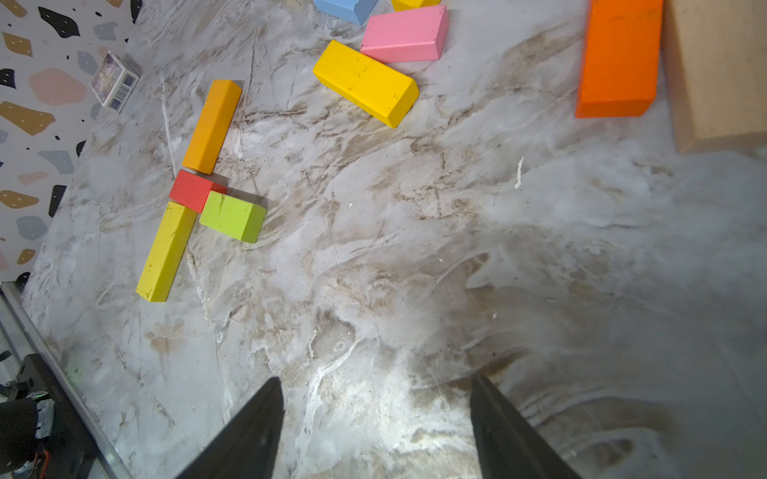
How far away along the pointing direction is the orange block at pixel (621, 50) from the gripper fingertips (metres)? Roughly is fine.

0.10

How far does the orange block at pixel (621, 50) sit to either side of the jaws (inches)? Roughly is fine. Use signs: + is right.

+5

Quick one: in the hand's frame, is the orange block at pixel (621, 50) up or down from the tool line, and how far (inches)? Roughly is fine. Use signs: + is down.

-4

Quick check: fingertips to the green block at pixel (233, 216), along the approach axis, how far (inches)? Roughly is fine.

6

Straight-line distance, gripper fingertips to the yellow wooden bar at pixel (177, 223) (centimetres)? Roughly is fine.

26

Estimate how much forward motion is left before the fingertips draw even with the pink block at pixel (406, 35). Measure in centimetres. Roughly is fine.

16

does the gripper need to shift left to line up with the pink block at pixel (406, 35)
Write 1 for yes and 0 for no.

0

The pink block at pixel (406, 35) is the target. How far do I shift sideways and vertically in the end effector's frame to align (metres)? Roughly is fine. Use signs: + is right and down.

[+0.02, -0.12]

